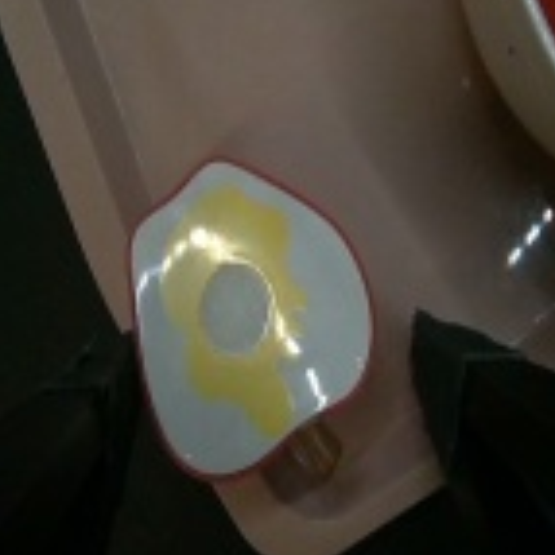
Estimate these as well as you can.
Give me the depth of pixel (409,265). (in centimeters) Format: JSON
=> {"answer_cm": 15.4}
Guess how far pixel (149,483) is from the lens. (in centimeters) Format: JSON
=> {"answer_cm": 17.3}
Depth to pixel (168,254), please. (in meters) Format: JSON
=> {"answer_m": 0.126}
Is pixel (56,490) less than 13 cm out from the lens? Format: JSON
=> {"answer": true}
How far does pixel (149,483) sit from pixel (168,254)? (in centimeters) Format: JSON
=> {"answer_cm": 6.8}
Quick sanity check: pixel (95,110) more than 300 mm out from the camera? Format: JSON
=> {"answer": false}
